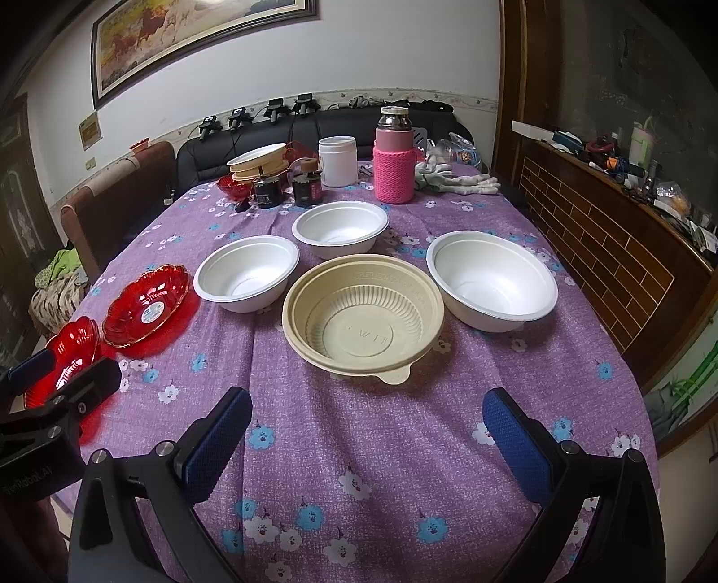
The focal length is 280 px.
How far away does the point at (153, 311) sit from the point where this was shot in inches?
About 12.3 inches.

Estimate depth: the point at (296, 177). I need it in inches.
About 19.4 inches.

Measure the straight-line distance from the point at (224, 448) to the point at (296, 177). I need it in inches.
About 20.6 inches.

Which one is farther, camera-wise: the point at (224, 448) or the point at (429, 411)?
The point at (429, 411).

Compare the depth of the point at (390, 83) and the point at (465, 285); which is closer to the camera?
The point at (465, 285).

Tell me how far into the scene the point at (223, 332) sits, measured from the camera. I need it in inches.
About 11.2 inches.

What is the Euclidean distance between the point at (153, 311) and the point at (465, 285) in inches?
About 16.9 inches.

